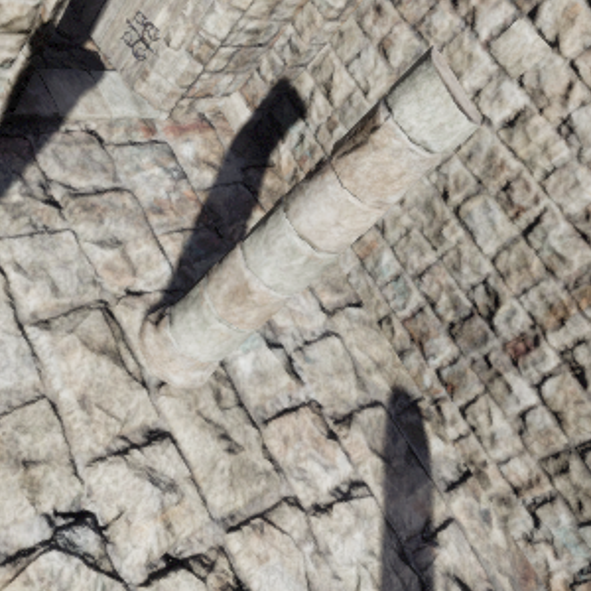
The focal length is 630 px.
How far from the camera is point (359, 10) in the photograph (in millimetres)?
6766

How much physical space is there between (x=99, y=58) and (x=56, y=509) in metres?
5.06

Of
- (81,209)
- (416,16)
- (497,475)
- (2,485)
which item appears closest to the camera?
(2,485)

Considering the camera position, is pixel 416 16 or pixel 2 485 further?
pixel 416 16

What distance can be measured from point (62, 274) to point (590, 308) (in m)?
4.63

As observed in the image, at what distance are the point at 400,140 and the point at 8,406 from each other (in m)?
3.28

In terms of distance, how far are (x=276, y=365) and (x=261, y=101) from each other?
321 cm

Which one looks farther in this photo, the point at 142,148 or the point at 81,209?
the point at 142,148

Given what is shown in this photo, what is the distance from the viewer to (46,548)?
4271 millimetres

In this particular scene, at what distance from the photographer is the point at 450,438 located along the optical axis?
292 inches

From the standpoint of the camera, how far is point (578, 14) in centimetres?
557

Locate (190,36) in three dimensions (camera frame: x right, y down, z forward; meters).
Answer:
(-1.13, -2.81, 6.35)

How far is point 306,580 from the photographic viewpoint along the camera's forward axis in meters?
5.44

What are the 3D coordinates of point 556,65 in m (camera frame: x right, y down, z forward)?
(2.27, -2.08, 5.76)

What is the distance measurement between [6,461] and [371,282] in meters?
4.43

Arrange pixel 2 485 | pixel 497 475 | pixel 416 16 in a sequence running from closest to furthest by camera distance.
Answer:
pixel 2 485, pixel 416 16, pixel 497 475

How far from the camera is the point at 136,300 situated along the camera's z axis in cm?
564

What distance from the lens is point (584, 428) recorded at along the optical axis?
6.51m

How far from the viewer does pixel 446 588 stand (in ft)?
20.8

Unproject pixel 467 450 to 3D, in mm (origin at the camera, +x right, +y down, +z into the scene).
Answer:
(1678, 1477, 7319)

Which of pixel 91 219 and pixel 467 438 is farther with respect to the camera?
pixel 467 438

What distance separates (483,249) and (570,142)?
1283 millimetres

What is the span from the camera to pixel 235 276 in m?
4.63
